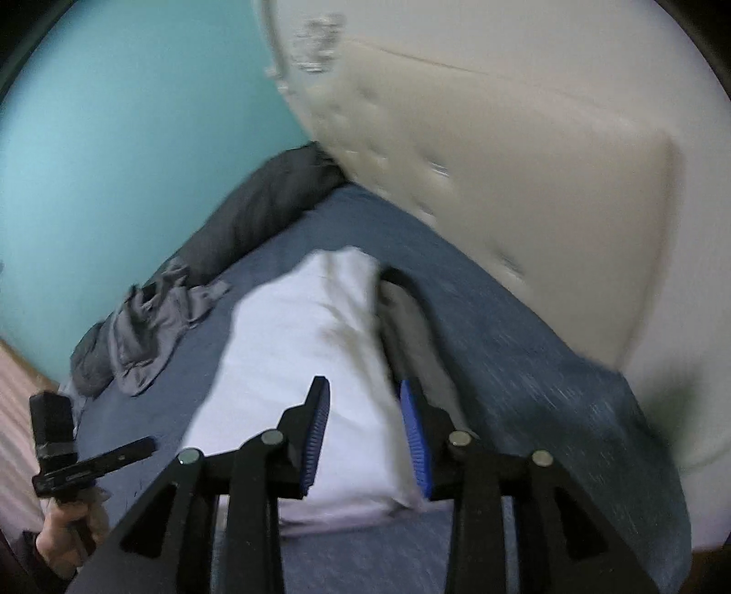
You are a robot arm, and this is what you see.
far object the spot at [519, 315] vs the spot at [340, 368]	The spot at [519, 315]
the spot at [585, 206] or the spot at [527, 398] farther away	The spot at [527, 398]
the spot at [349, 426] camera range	6.3 in
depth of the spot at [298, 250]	28.1 in
